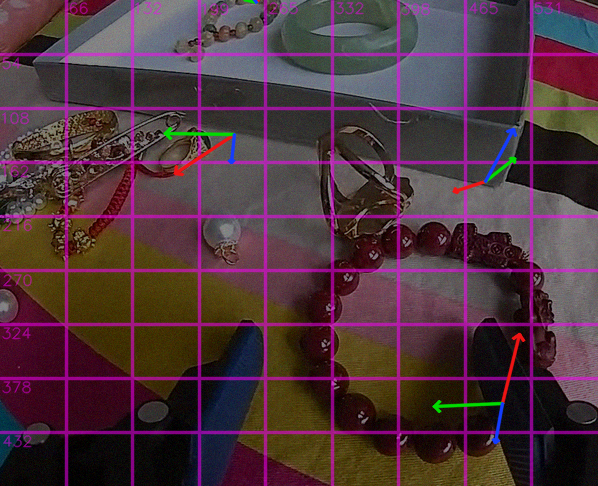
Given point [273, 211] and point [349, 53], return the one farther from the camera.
point [349, 53]
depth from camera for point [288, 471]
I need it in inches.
4.2 inches
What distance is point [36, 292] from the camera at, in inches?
6.2 inches
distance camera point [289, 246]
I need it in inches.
6.0 inches
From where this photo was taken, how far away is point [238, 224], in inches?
6.0 inches
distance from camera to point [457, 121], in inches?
5.4 inches
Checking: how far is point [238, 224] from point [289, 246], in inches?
0.8 inches
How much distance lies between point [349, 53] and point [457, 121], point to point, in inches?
3.4 inches
